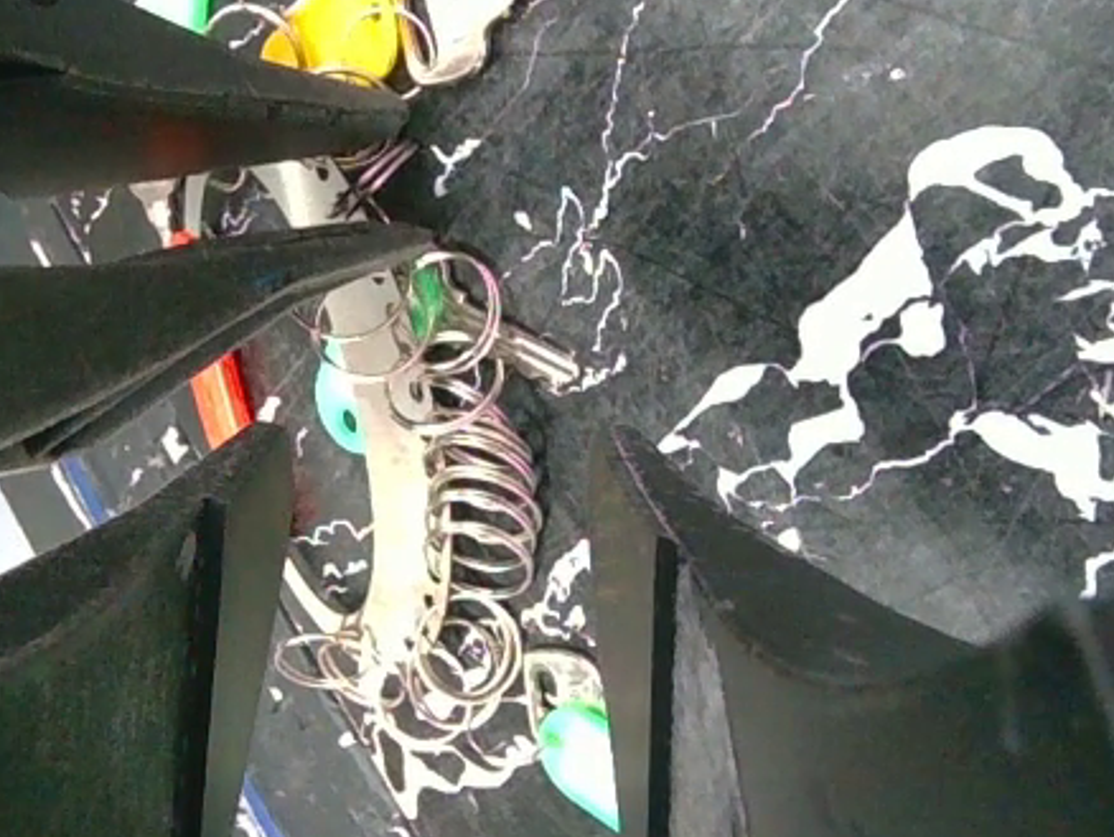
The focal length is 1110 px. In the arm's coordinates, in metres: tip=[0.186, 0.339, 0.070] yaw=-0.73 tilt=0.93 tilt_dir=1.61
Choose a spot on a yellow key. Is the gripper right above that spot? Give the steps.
Yellow key: pixel (342, 24)
Going straight down, the gripper lands at: (658, 357)
Gap right in the picture ≈ -0.068 m
Gap up in the picture ≈ 0.056 m
Picture right, in the arm's axes = (cos(yaw), sin(yaw)) = (cos(-0.73), sin(-0.73)) = (0.745, -0.667)
Picture up, in the arm's axes = (-sin(yaw), cos(yaw)) = (0.667, 0.745)
Move = gap right · picture right + gap up · picture up = -0.068 · (0.745, -0.667) + 0.056 · (0.667, 0.745) = (-0.013, 0.087) m
Goal = tip + move = (0.186, 0.339) + (-0.013, 0.087) = (0.173, 0.426) m
Length of the move = √((-0.013)² + 0.087²) = 0.088 m
Lined up (within 0.02 m)? 0.088 ≥ 0.02, so no
